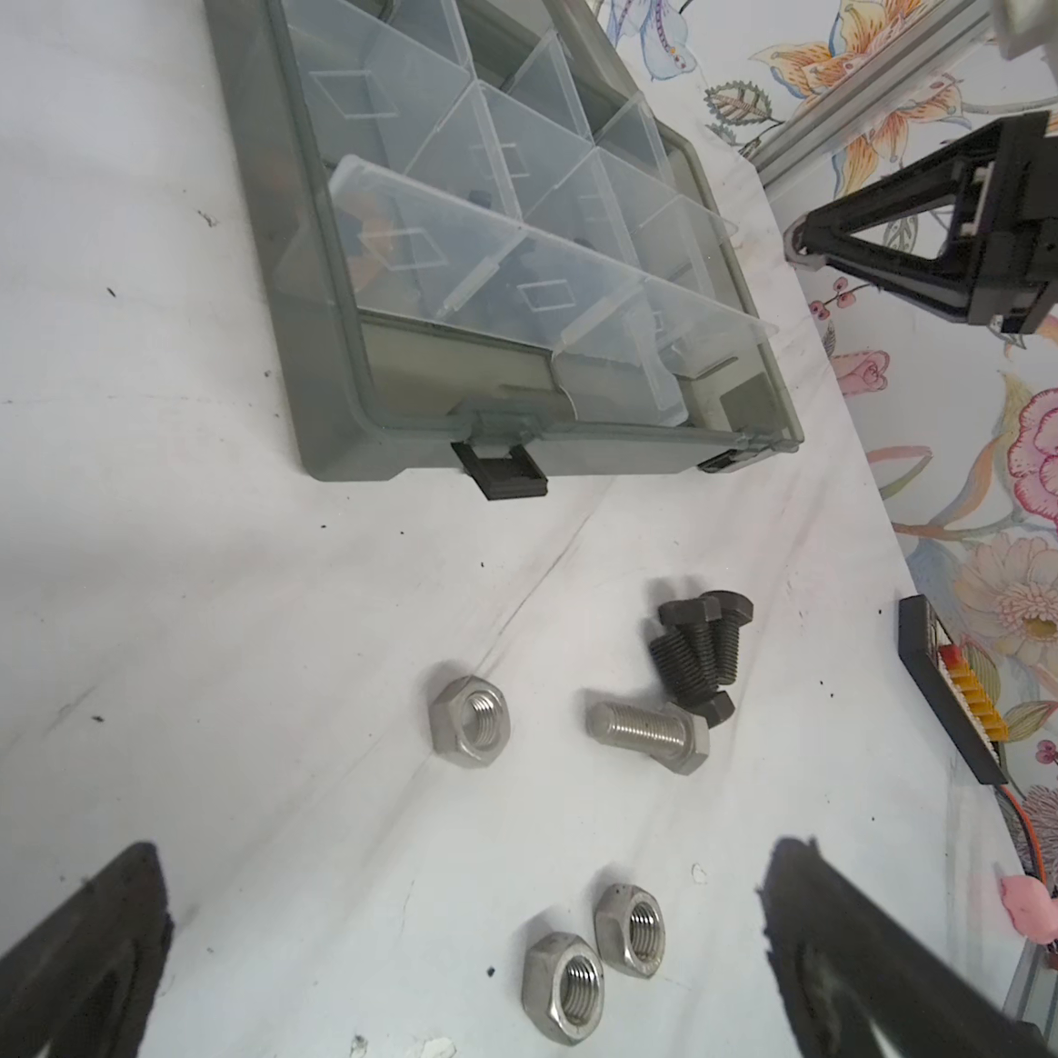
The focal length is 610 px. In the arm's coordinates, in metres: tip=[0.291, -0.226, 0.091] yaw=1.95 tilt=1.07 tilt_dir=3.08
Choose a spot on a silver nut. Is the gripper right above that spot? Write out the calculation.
Silver nut: at (564, 971)
Spot straight below the gripper: (260, 869)
Gap right in the picture ≈ 0.101 m
Gap up in the picture ≈ -0.028 m
Picture right, in the arm's axes = (cos(yaw), sin(yaw)) = (cos(1.95), sin(1.95)) = (-0.370, 0.929)
Picture up, in the arm's axes = (-sin(yaw), cos(yaw)) = (-0.929, -0.370)
Move = gap right * picture right + gap up * picture up = 0.101 * (-0.370, 0.929) + (-0.028) * (-0.929, -0.370) = (-0.011, 0.104) m
New position = tip + move = (0.291, -0.226) + (-0.011, 0.104) = (0.280, -0.122) m
Distance to move = sqrt((-0.011)^2 + 0.104^2) = 0.105 m
Lined up (within 0.02 m)? 0.105 >= 0.02, so no
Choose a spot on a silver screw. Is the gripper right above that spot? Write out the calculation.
Silver screw: at (668, 736)
Spot straight below the gripper: (260, 869)
Gap right in the picture ≈ 0.153 m
Gap up in the picture ≈ 0.041 m
Picture right, in the arm's axes = (cos(yaw), sin(yaw)) = (cos(1.95), sin(1.95)) = (-0.370, 0.929)
Picture up, in the arm's axes = (-sin(yaw), cos(yaw)) = (-0.929, -0.370)
Move = gap right * picture right + gap up * picture up = 0.153 * (-0.370, 0.929) + 0.041 * (-0.929, -0.370) = (-0.095, 0.127) m
New position = tip + move = (0.291, -0.226) + (-0.095, 0.127) = (0.196, -0.099) m
Distance to move = sqrt((-0.095)^2 + 0.127^2) = 0.159 m
Lined up (within 0.02 m)? 0.159 >= 0.02, so no
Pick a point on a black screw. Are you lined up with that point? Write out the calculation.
Black screw: at (734, 607)
Spot straight below the gripper: (260, 869)
Gap right in the picture ≈ 0.209 m
Gap up in the picture ≈ 0.101 m
Picture right, in the arm's axes = (cos(yaw), sin(yaw)) = (cos(1.95), sin(1.95)) = (-0.370, 0.929)
Picture up, in the arm's axes = (-sin(yaw), cos(yaw)) = (-0.929, -0.370)
Move = gap right * picture right + gap up * picture up = 0.209 * (-0.370, 0.929) + 0.101 * (-0.929, -0.370) = (-0.171, 0.157) m
New position = tip + move = (0.291, -0.226) + (-0.171, 0.157) = (0.120, -0.069) m
Distance to move = sqrt((-0.171)^2 + 0.157^2) = 0.232 m
Lined up (within 0.02 m)? 0.232 >= 0.02, so no
